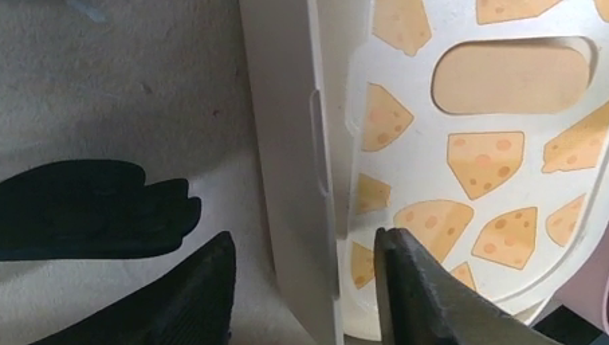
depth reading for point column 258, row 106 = 0.155 metres.
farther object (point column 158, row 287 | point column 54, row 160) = Point column 54, row 160.
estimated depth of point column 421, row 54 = 0.132 metres.
